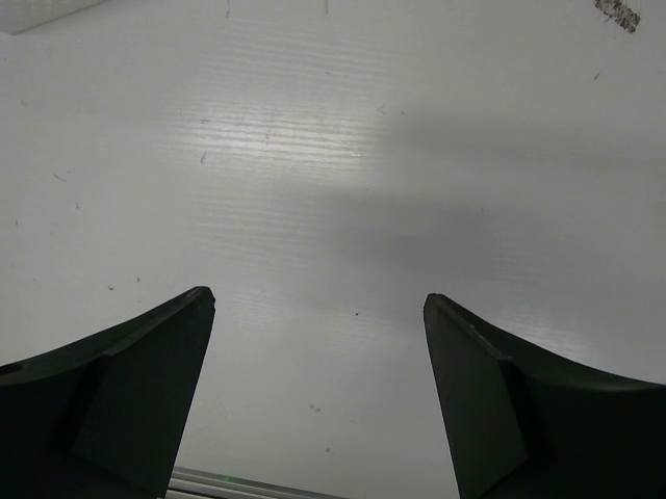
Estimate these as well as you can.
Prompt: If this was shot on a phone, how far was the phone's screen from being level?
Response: 15°

